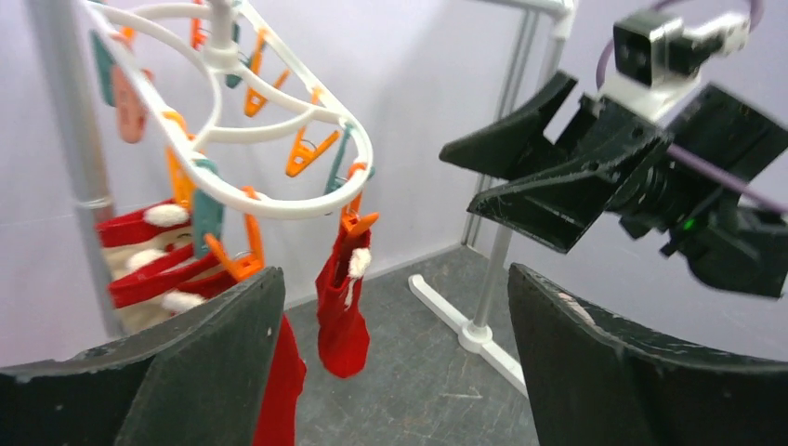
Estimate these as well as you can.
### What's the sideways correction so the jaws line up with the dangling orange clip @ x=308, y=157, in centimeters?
Just about 7.6cm left.

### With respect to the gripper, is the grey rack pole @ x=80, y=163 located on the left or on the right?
Hmm, left.

